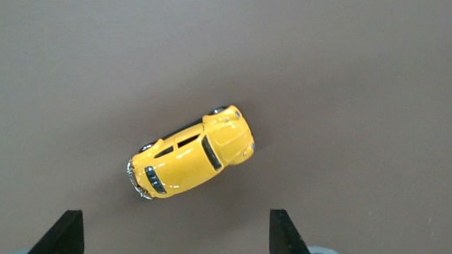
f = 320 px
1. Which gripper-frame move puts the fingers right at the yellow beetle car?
0.003 m to the right, 0.007 m up and 0.085 m forward, gripper frame.
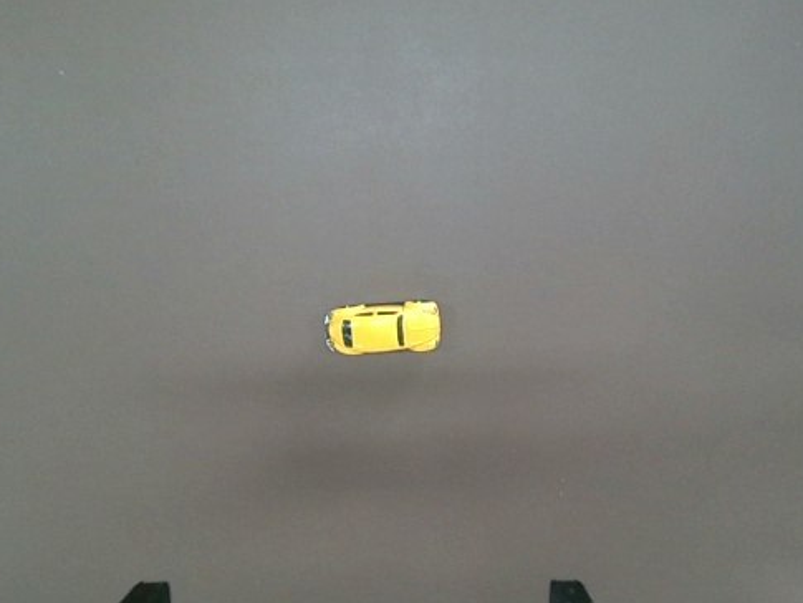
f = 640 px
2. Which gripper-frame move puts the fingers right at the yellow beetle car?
0.028 m to the left, 0.042 m up and 0.438 m forward, gripper frame.
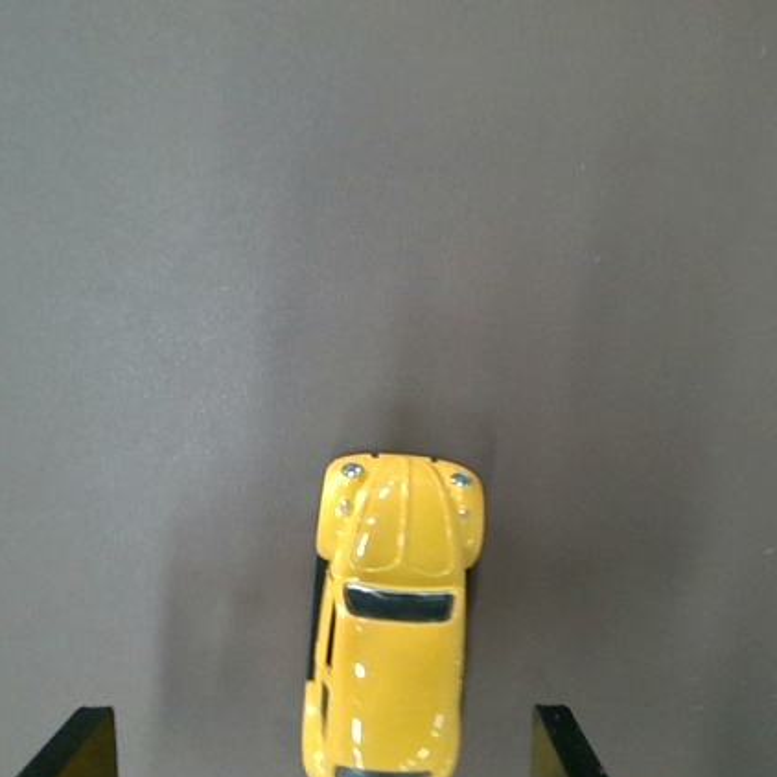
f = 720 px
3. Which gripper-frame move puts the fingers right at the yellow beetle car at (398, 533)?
0.018 m to the right, 0.038 m up and 0.028 m forward, gripper frame.
